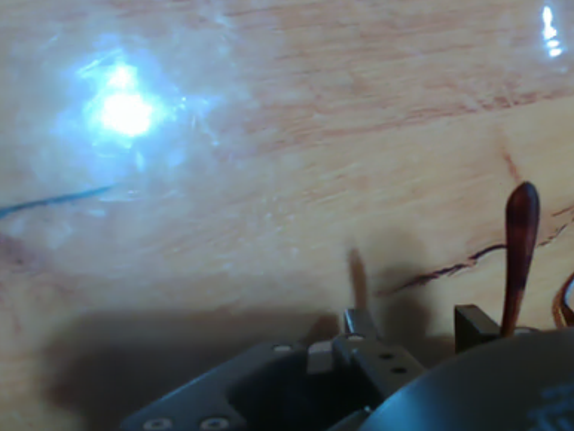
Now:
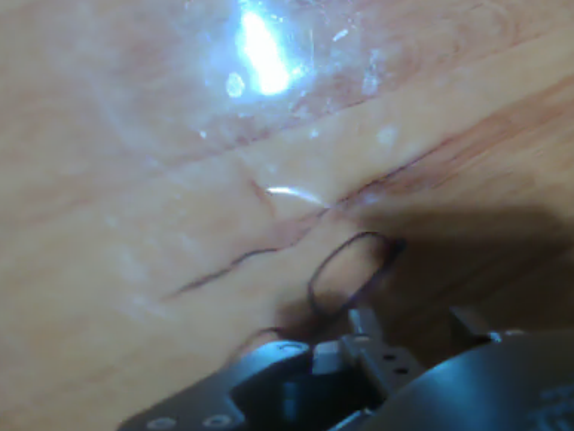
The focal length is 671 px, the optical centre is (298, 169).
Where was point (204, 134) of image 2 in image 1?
[460, 85]
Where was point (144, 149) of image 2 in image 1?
[384, 88]
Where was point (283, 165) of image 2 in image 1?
[544, 140]
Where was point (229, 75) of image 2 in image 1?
[501, 18]
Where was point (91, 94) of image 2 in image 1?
[329, 2]
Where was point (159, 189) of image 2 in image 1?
[395, 144]
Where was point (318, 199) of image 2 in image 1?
out of view
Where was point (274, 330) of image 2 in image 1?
hidden
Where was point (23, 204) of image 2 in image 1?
[210, 132]
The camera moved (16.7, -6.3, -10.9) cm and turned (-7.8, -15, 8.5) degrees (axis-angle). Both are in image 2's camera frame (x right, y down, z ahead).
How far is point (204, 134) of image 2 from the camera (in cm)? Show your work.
Same point in image 1: (460, 85)
Lens distortion: small
With the camera's turn undone = (460, 85) rotated by (7.8, 15, -8.5) degrees = (647, -65)
Disparity in x = 647 - 204 = 443 px
Pixels from centre = 647 - 298 = 349 px
Depth = (focal length * move right - pixels from centre * move ahead) / disparity = (671 * 16.7 - 349 * (-10.9)) / 443 = (11205.7 - (-3804.1)) / 443 = 15009.8 / 443 = 33.9 cm
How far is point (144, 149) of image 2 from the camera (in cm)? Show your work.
Same point in image 1: (384, 88)
Lens distortion: small
With the camera's turn undone = (384, 88) rotated by (7.8, 15, -8.5) degrees = (556, -43)
Disparity in x = 556 - 144 = 412 px
Pixels from centre = 556 - 298 = 258 px
Depth = (focal length * move right - pixels from centre * move ahead) / disparity = (671 * 16.7 - 258 * (-10.9)) / 412 = (11205.7 - (-2812.2)) / 412 = 14017.9 / 412 = 34.0 cm
